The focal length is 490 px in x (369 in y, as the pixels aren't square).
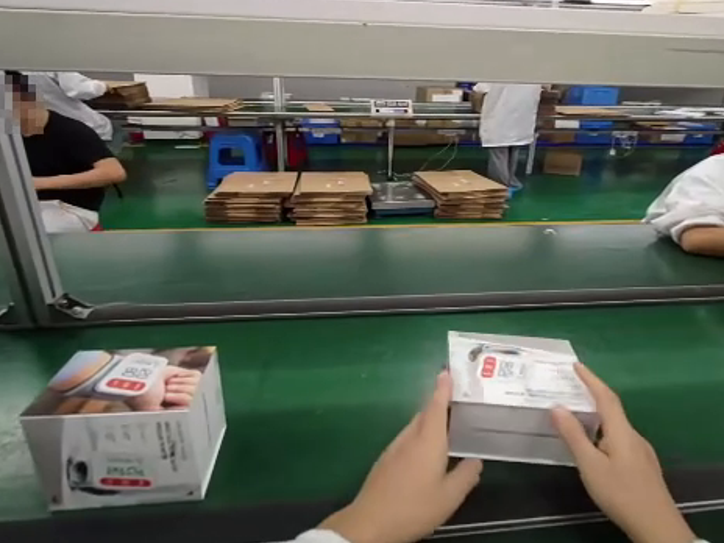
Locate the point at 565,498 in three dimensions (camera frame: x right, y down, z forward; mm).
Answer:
(178, 253, 490)

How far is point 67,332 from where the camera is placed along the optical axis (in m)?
0.786

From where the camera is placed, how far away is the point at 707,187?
1018 millimetres

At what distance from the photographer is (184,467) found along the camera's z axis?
1.563 feet

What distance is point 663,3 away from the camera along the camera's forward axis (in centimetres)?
36.9

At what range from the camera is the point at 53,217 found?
78.77 inches

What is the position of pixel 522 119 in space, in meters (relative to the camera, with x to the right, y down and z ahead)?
(1.080, -1.334, 3.048)

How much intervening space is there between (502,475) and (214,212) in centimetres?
291.1

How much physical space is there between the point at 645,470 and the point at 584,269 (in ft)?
3.019

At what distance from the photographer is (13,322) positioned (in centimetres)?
76.3

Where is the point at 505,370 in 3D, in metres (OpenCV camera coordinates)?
(0.142, 0.125, 0.519)

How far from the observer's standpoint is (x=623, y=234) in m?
1.141

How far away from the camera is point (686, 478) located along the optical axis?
63.7cm

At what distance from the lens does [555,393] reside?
1.598ft
